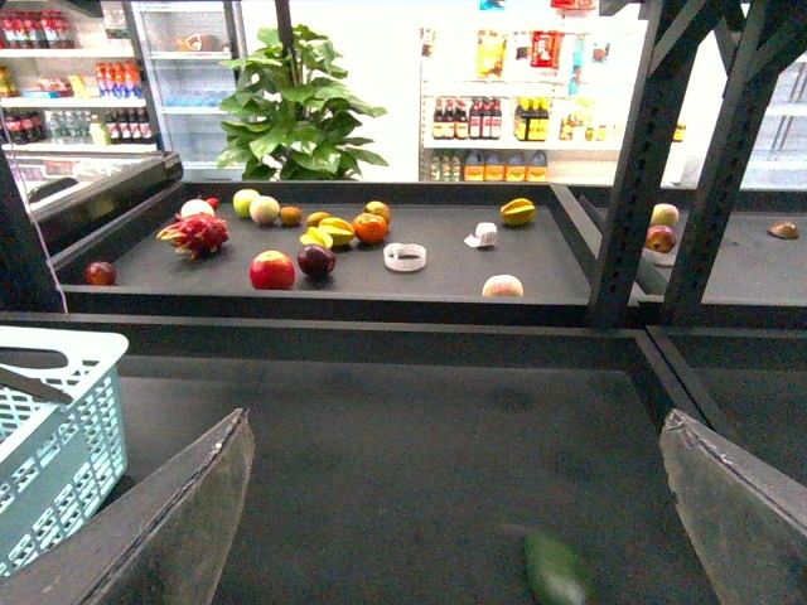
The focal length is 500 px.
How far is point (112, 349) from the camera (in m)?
0.562
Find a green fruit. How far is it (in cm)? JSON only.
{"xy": [557, 574], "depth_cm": 48.6}
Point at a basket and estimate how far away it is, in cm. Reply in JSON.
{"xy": [57, 441], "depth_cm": 49.4}
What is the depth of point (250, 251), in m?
1.237
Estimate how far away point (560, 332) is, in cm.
81.2
